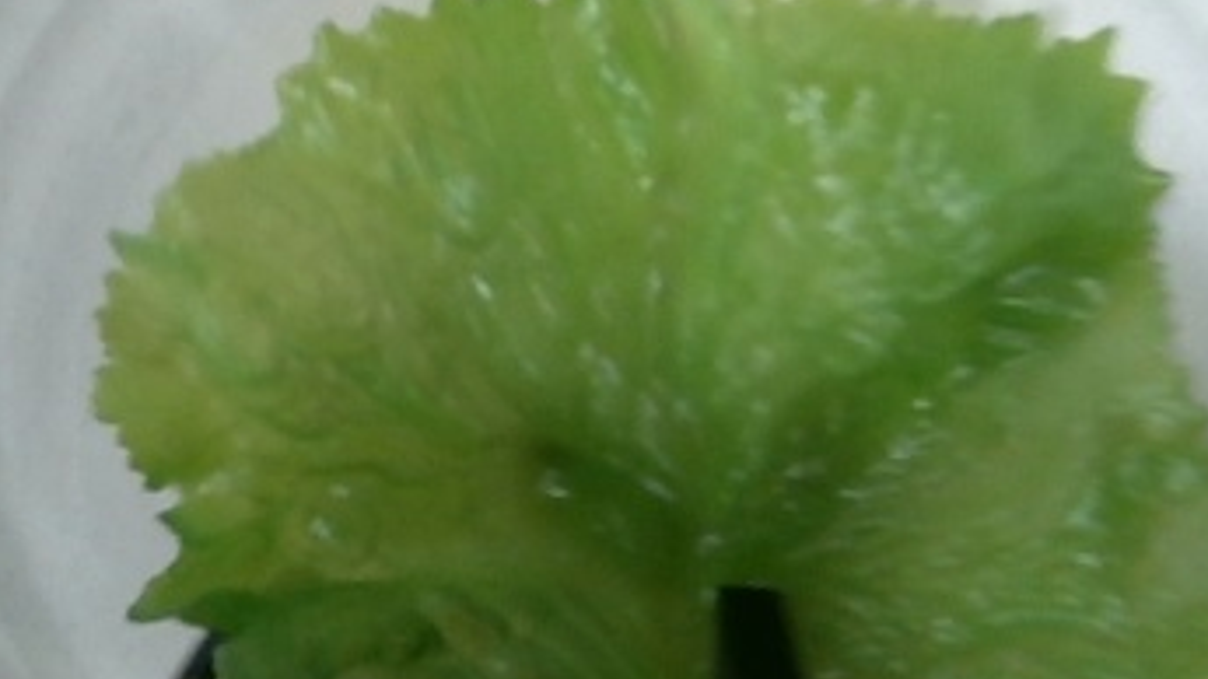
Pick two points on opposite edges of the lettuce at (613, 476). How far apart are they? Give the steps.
Physical span ≈ 10.4 cm
Edges: (134, 604), (1170, 329)
Apparent span = √((1170 − 134)² + (604 − 329)²) = 1072 px
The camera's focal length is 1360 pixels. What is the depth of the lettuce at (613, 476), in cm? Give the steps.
Depth = focal length × physical span / apparent span = 1360 × 10.4 / 1072 = 13.2 cm
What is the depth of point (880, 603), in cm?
13.4
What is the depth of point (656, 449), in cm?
13.2
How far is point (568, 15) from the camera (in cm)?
13.4
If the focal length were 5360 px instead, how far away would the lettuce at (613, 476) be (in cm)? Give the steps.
Depth = focal length × physical span / apparent span = 5360 × 10.4 / 1072 = 52.0 cm
